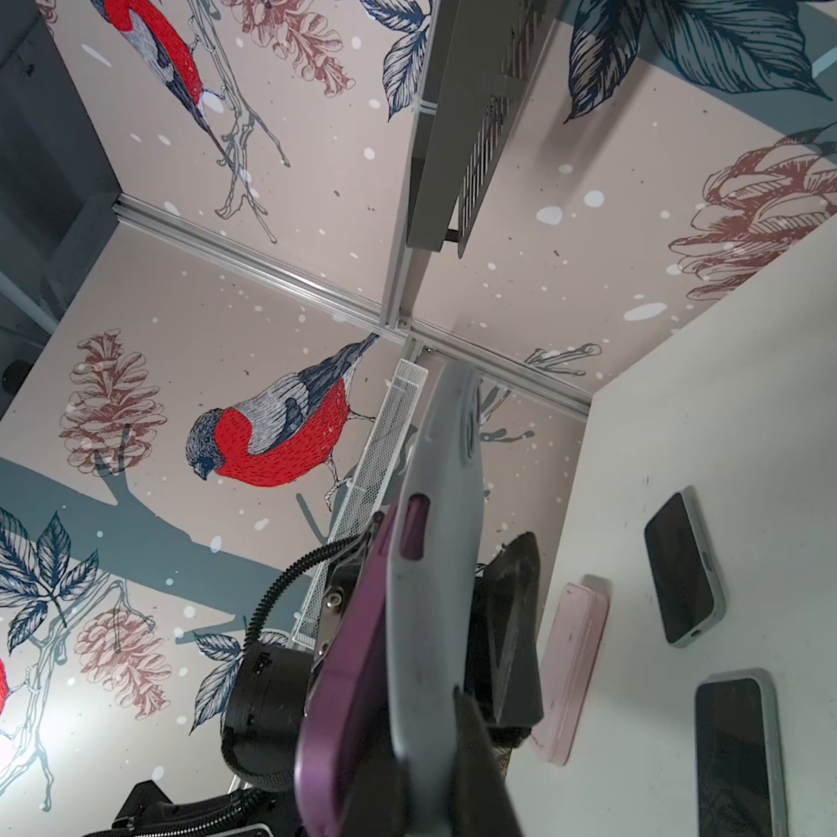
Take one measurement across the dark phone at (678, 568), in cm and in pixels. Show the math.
Real span ~ 14.3 cm
Edges: (664, 504), (694, 636)
Span in the image = sqrt((694 - 664)**2 + (636 - 504)**2) = 135 px
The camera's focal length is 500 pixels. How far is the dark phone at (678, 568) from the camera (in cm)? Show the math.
Distance = focal length * real span / span in the image = 500 * 14.3 / 135 = 53.0 cm
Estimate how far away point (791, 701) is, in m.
0.360
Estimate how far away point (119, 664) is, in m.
0.763
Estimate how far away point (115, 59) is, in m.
0.659
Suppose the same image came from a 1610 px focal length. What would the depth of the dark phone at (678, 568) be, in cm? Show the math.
Distance = focal length * real span / span in the image = 1610 * 14.3 / 135 = 170.5 cm
